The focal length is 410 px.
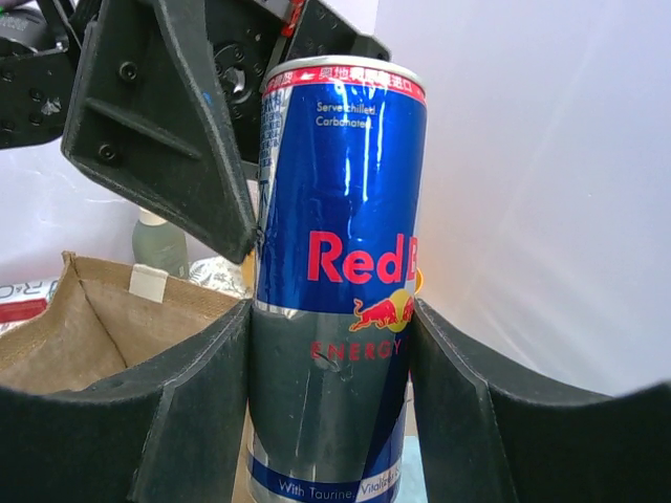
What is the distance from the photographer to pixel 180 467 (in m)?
0.07

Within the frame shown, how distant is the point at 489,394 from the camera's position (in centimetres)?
6.9

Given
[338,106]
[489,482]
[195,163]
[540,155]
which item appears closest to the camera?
[489,482]

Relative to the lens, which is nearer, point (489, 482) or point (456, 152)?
point (489, 482)

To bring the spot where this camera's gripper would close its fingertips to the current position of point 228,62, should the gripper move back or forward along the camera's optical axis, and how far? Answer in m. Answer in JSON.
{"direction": "forward", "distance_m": 0.035}

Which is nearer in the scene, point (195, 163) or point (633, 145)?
point (195, 163)

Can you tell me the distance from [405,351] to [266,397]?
44 mm

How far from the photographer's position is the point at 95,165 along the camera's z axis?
0.475 feet

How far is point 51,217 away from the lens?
636 millimetres

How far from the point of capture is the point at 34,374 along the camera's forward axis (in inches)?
14.85

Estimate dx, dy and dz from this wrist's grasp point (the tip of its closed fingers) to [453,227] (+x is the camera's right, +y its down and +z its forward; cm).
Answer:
(19.5, -6.6, 53.0)

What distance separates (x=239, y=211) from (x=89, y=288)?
14.61 inches

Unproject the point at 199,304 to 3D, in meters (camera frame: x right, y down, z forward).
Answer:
(-0.134, 0.048, 0.406)

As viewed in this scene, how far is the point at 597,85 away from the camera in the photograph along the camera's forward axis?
454mm

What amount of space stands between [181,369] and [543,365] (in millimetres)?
613

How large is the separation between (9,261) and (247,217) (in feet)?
2.36

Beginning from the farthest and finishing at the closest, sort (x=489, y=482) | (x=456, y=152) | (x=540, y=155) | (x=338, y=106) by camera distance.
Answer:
(x=456, y=152) > (x=540, y=155) > (x=338, y=106) > (x=489, y=482)

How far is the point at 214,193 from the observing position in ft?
0.41

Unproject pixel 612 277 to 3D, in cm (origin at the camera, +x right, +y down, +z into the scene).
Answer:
(32.7, 2.5, 48.1)

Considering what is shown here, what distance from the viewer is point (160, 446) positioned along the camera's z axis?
6.6 centimetres

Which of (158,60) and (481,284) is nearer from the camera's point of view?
(158,60)

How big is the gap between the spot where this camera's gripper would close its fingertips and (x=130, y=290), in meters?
0.34

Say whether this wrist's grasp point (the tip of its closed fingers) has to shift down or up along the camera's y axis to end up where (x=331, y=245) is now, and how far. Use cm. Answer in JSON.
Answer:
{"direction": "up", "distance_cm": 2.2}

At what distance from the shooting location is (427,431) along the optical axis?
0.376ft

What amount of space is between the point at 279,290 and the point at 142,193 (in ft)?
0.21

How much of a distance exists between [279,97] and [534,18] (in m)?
0.52

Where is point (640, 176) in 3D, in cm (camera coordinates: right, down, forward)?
(32.6, -8.5, 43.6)
